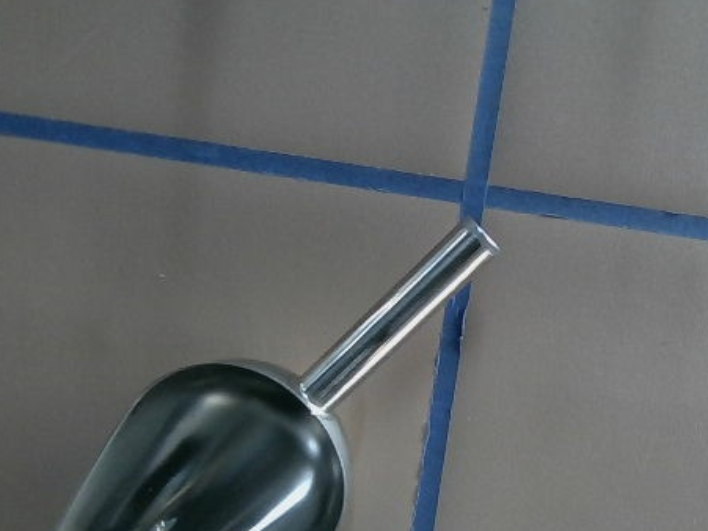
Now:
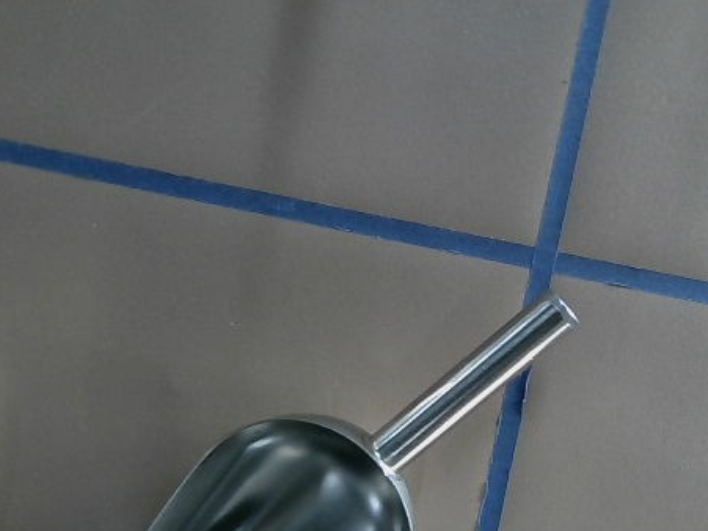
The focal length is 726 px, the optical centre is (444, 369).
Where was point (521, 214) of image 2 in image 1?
[449, 148]
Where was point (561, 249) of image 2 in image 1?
[490, 181]
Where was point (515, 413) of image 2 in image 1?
[453, 351]
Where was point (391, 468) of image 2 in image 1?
[321, 409]
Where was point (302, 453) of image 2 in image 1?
[233, 398]
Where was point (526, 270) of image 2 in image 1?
[457, 206]
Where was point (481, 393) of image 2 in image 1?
[404, 328]
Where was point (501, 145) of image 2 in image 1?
[424, 77]
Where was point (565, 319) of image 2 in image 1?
[484, 246]
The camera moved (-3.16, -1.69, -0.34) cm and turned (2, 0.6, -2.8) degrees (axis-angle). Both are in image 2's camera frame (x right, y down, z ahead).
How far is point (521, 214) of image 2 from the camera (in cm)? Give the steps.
Match in image 1: (449, 148)
Lens distortion: small
Corrected for the turn = (449, 148) rotated by (-2, -0.6, 2.8) degrees = (451, 176)
Disparity in x = 451 − 521 = -70 px
Pixels from centre = 451 − 444 = 7 px
Depth = (focal length × move right − pixels from centre × move ahead) / disparity = (726 × (-3.16) − 7 × (-0.34)) / (-70) = (-2294.16 − (-2.38)) / (-70) = -2291.78 / (-70) = 32.7 cm
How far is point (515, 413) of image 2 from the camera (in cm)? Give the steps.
Match in image 1: (453, 351)
Lens distortion: small
Corrected for the turn = (453, 351) rotated by (-2, -0.6, 2.8) degrees = (446, 377)
Disparity in x = 446 − 515 = -69 px
Pixels from centre = 446 − 444 = 2 px
Depth = (focal length × move right − pixels from centre × move ahead) / disparity = (726 × (-3.16) − 2 × (-0.34)) / (-69) = (-2294.16 − (-0.68)) / (-69) = -2293.48 / (-69) = 33.2 cm
